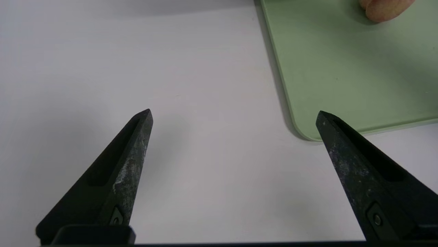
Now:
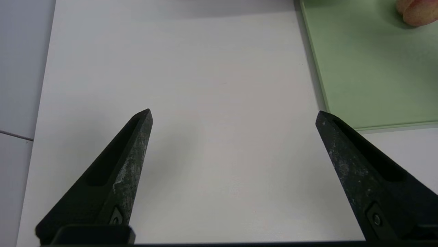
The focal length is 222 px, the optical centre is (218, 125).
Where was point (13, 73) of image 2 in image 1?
out of view
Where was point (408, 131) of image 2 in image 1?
[376, 135]
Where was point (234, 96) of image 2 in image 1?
[192, 111]
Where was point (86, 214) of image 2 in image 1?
on the gripper
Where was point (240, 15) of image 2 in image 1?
[194, 15]
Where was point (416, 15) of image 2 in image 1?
[379, 12]
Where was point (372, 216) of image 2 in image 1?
on the gripper
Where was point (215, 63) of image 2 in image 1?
[168, 74]
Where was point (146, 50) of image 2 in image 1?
[83, 61]
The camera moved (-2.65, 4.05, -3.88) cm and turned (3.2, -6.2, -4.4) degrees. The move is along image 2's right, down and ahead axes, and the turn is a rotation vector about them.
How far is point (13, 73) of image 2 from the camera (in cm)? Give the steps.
Match in image 1: out of view, so can't triangulate
Depth ≈ 29.5 cm
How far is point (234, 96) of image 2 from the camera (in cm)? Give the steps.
Match in image 1: (192, 111)
Lens distortion: small
Corrected for the turn = (192, 111) rotated by (-3.2, 6.2, 4.4) degrees = (217, 122)
Parallax in y = 122 - 96 = 26 px
Pixels from centre = 122 - 125 = -3 px
Depth = (focal length × move down - pixels from centre × move ahead) / parallax = (222 × 4.05 - (-3) × (-3.88)) / 26 = (899.1 - 11.64) / 26 = 887.46 / 26 = 34.1 cm
